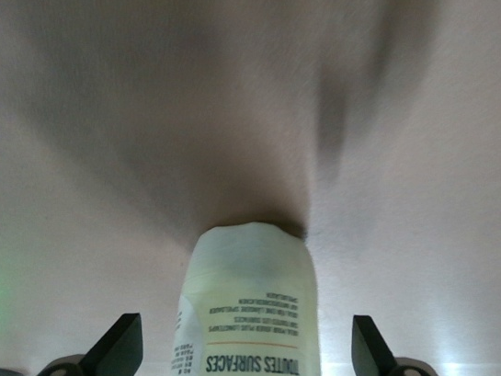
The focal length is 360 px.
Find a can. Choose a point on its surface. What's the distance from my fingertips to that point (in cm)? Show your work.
Where the fingertips would meet: at (247, 335), depth ≈ 16.4 cm
Can: at (248, 324), depth ≈ 14.8 cm
Forward = object depth − fingertip depth = 14.8 − 16.4 = -1.6 cm
Right of the fingertips ≈ 0.2 cm
Down from the fingertips ≈ -1.1 cm
Distance = √(forward² + right² + down²) = √((-1.6)² + 0.2² + (-1.1)²) = 2.0 cm
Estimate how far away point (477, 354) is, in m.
0.44
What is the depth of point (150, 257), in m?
0.23
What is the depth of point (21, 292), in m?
0.28
